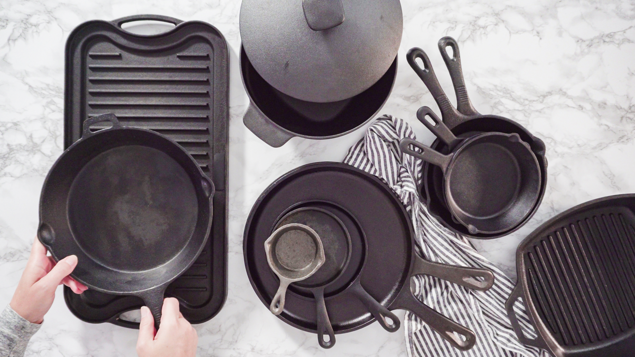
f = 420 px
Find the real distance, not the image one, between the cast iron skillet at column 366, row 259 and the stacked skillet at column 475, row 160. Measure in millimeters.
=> Roughly 235 millimeters
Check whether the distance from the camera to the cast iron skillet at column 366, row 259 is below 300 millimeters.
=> No
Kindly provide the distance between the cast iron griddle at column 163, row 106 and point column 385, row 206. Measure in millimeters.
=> Roughly 393 millimeters
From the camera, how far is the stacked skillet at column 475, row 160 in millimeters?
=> Roughly 680 millimeters
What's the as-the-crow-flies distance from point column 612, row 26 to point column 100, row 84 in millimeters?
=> Roughly 873 millimeters
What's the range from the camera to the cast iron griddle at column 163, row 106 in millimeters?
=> Roughly 684 millimeters
